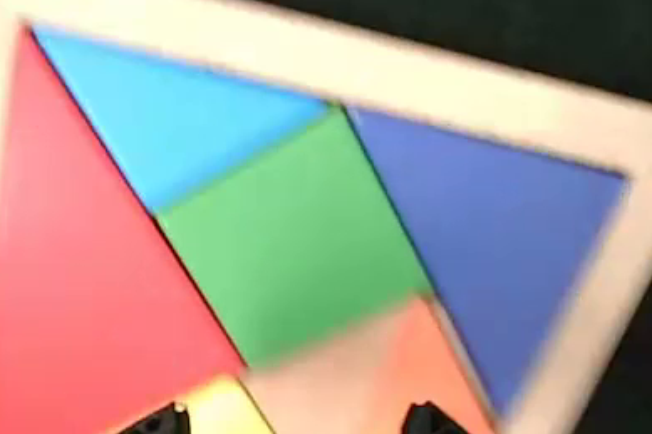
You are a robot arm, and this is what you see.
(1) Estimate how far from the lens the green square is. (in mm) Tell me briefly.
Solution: Roughly 140mm from the viewpoint.
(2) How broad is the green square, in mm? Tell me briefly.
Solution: The green square: about 38mm.
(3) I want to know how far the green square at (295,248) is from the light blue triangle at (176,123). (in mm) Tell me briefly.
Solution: approx 31mm
